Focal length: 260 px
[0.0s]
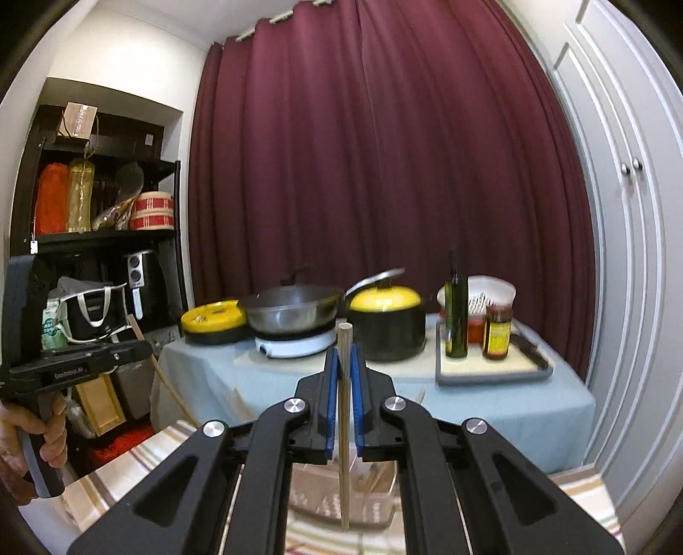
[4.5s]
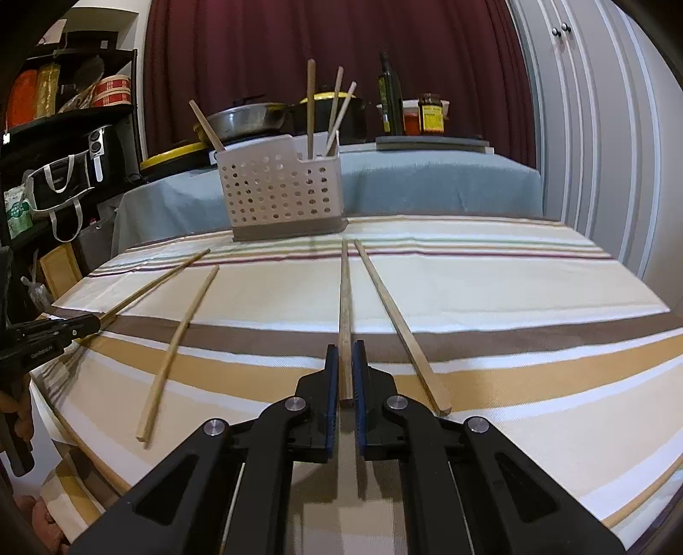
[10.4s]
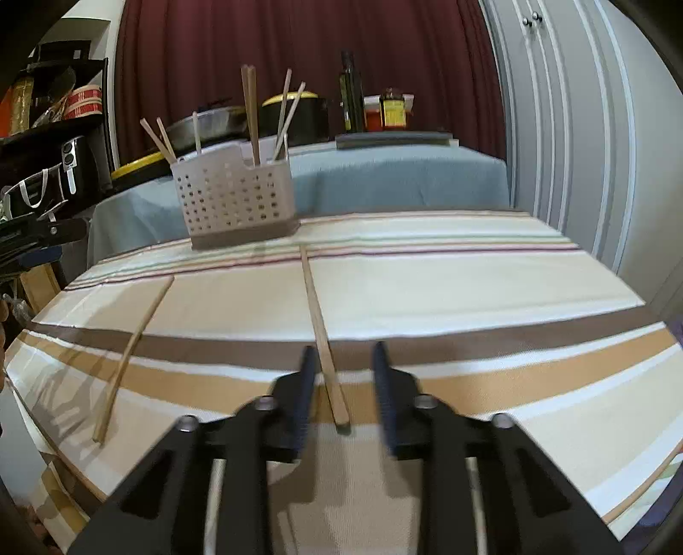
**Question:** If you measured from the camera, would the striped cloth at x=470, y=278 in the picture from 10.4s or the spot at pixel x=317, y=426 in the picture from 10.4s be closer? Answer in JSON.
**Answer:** {"value": "spot at pixel x=317, y=426 in the picture from 10.4s"}

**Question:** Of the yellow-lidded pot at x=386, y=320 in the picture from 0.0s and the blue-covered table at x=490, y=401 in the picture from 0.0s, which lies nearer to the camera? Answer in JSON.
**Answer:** {"value": "blue-covered table"}

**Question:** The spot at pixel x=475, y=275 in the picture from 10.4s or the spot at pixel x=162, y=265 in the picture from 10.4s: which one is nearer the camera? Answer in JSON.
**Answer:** {"value": "spot at pixel x=475, y=275 in the picture from 10.4s"}

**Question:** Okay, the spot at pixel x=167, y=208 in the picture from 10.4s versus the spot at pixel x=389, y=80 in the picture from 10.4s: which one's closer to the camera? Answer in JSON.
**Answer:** {"value": "spot at pixel x=167, y=208 in the picture from 10.4s"}

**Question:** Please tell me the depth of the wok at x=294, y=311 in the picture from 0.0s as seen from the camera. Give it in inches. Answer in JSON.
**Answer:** {"value_in": 25.5}

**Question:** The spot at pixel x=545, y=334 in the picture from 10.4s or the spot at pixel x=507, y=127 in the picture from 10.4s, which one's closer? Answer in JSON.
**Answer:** {"value": "spot at pixel x=545, y=334 in the picture from 10.4s"}

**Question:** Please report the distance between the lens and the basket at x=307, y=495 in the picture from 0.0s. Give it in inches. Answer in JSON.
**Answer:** {"value_in": 11.7}

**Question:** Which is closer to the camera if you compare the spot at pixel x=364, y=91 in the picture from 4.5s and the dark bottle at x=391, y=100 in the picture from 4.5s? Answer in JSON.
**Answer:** {"value": "dark bottle at x=391, y=100 in the picture from 4.5s"}

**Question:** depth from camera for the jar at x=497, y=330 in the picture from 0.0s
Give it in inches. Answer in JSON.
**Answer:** {"value_in": 20.0}

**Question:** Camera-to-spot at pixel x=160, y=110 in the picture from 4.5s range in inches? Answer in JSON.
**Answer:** {"value_in": 32.4}

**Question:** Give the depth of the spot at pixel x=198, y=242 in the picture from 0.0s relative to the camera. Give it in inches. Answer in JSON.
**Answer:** {"value_in": 44.8}

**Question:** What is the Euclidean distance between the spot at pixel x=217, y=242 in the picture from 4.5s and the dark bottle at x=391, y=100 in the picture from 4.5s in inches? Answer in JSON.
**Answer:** {"value_in": 21.4}

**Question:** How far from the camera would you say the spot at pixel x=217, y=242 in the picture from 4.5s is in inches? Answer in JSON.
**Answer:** {"value_in": 15.8}

